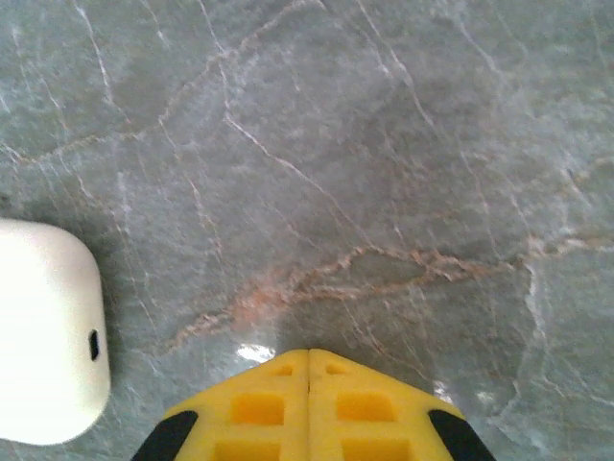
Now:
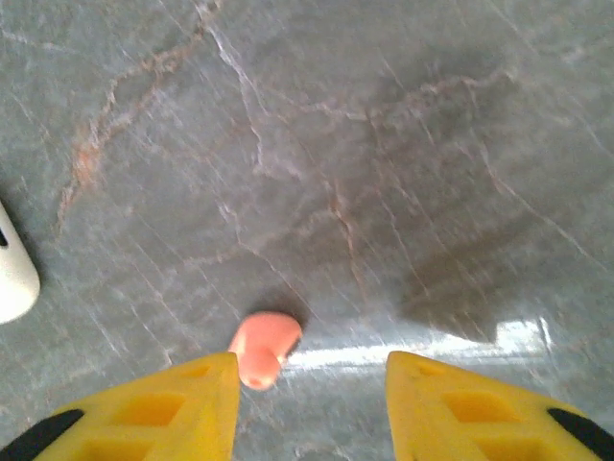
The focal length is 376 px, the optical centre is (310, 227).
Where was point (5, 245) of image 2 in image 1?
[96, 356]
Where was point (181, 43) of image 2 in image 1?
[483, 263]
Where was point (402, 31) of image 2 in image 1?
out of view
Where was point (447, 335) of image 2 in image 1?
out of view
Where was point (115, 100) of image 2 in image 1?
[348, 267]
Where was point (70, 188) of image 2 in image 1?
[215, 318]
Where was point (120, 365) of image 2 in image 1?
out of view
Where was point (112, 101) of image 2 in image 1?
[343, 266]
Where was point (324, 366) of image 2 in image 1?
out of view
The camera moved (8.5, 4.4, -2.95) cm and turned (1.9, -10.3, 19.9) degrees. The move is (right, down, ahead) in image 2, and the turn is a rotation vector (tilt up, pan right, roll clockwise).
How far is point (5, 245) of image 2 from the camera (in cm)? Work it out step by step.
Same point in image 1: (96, 356)
Lens distortion: small
With the camera's turn undone = (96, 356) rotated by (-1.9, 10.3, -19.9) degrees = (228, 411)
Parallax in x = 228 - 5 = 223 px
Pixels from centre = 228 - 310 = -82 px
Depth = (focal length · move right - pixels from centre · move ahead) / parallax = (376 · 8.5 - (-82) · (-2.95)) / 223 = (3196 - 241.9) / 223 = 2954.1 / 223 = 13.2 cm
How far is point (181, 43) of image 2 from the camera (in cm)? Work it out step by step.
Same point in image 1: (483, 263)
Lens distortion: small
With the camera's turn undone = (483, 263) rotated by (-1.9, 10.3, -19.9) degrees = (577, 200)
Parallax in x = 577 - 181 = 396 px
Pixels from centre = 577 - 310 = 267 px
Depth = (focal length · move right - pixels from centre · move ahead) / parallax = (376 · 8.5 - 267 · (-2.95)) / 396 = (3196 - (-787.65)) / 396 = 3983.65 / 396 = 10.1 cm
